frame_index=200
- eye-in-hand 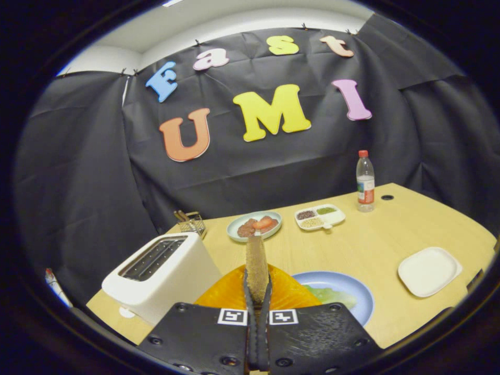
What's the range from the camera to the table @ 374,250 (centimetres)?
Depth: 28.6 centimeters.
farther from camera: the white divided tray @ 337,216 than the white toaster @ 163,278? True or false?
True.
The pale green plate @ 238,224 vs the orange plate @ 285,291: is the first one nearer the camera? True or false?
False.
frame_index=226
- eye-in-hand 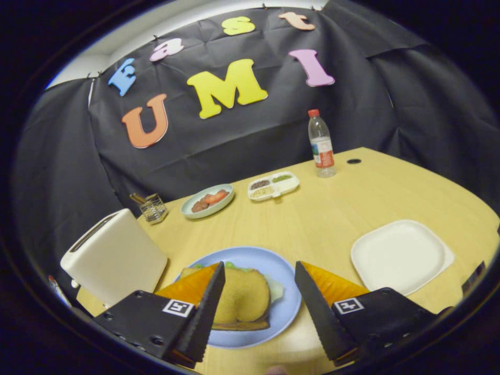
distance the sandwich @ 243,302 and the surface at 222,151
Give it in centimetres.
I get 76.7 centimeters.
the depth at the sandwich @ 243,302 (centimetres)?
It's roughly 14.5 centimeters from the lens.
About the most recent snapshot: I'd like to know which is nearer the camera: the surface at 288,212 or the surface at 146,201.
That's the surface at 288,212.
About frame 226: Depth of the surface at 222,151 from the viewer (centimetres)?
81.5 centimeters, roughly.
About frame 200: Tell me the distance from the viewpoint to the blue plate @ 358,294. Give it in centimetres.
Around 16.9 centimeters.
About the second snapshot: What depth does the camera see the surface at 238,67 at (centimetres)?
Close to 64.3 centimeters.
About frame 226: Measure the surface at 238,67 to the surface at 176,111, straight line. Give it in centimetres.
41.9 centimeters
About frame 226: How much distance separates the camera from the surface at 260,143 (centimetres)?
Somewhere near 79.5 centimeters.
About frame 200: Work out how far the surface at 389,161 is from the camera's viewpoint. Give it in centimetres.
Around 70.9 centimeters.
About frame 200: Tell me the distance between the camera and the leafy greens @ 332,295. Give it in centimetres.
Estimated at 19.6 centimeters.
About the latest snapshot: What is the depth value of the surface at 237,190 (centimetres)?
The depth is 66.3 centimeters.
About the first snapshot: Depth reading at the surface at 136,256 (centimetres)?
Maybe 20.7 centimeters.
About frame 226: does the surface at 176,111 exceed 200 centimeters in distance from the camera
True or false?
False.
